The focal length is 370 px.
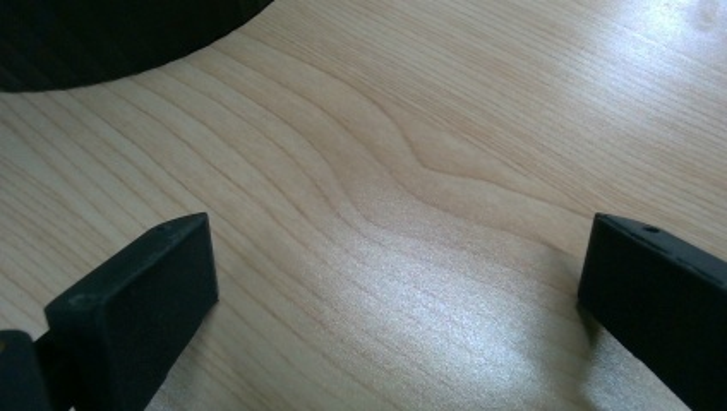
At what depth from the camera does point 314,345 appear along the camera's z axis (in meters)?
0.101

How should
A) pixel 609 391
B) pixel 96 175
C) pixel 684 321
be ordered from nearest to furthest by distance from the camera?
pixel 684 321, pixel 609 391, pixel 96 175

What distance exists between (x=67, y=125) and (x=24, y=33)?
0.030 metres

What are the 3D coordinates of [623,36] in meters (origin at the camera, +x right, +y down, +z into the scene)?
(0.104, -0.067, 0.147)

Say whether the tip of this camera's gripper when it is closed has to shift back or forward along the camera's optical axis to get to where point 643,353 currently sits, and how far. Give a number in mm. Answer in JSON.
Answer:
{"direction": "back", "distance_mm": 39}

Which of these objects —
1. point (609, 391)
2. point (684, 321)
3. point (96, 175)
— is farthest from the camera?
point (96, 175)

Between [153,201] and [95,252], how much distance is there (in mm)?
22

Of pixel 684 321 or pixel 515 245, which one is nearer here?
pixel 684 321

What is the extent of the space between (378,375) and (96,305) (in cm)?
6.8

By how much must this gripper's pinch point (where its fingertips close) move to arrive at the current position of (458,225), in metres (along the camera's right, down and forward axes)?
(0.020, 0.000, 0.001)

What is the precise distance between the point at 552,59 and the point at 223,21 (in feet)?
0.418

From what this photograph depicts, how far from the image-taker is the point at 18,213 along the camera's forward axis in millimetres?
117

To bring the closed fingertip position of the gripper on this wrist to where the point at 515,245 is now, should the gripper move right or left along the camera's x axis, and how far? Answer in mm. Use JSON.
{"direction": "right", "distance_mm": 37}

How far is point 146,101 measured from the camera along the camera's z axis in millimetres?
137

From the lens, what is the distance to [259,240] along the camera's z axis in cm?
11.3

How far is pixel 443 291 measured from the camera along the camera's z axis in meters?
0.107

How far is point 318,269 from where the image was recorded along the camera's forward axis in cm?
10.8

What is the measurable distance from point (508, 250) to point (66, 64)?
0.536 feet

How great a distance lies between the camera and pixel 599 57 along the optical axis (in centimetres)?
14.3

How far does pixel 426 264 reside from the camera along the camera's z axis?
0.109m

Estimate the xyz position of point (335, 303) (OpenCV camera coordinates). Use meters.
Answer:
(-0.008, 0.028, 0.105)

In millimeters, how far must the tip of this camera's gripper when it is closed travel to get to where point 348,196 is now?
17

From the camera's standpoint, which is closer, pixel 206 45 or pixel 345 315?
pixel 345 315

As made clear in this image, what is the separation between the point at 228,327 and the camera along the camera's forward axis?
4.02 inches

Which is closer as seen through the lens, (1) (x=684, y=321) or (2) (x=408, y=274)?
(1) (x=684, y=321)

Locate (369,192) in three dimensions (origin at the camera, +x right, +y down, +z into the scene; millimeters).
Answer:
(2, -4, 119)

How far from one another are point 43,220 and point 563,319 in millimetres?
160
